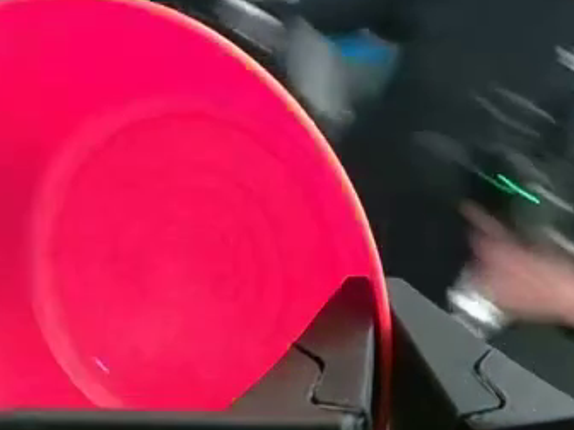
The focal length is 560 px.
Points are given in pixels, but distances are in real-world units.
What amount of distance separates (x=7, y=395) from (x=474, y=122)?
2.384ft

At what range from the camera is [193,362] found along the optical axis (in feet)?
0.491

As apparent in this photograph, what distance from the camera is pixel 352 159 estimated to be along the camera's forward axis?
803 millimetres

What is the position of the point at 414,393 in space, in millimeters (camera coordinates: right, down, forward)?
(18, 24, 75)

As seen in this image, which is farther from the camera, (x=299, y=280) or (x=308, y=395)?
(x=299, y=280)

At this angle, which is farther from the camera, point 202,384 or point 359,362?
point 202,384

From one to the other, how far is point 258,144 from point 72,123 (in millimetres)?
47

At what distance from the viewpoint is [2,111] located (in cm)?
13.2

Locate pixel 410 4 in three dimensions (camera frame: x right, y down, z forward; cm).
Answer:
(17.9, -30.4, 77.9)

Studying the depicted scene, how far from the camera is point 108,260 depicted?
0.151 m

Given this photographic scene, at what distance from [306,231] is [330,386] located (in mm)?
73

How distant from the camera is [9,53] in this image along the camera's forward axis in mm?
121

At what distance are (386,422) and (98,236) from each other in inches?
3.69

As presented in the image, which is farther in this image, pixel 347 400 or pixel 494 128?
pixel 494 128

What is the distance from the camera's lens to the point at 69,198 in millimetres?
149

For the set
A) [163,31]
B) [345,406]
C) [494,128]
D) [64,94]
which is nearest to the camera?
[345,406]

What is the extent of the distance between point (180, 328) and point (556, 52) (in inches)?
30.46

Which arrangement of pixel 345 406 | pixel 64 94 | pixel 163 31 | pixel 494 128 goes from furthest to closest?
1. pixel 494 128
2. pixel 64 94
3. pixel 163 31
4. pixel 345 406

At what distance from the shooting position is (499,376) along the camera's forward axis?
65 millimetres

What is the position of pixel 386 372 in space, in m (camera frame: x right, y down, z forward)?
(0.016, 0.025, 0.087)

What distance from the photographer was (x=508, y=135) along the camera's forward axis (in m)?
0.760

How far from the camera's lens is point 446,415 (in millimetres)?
61

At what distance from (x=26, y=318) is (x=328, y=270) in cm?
8.3
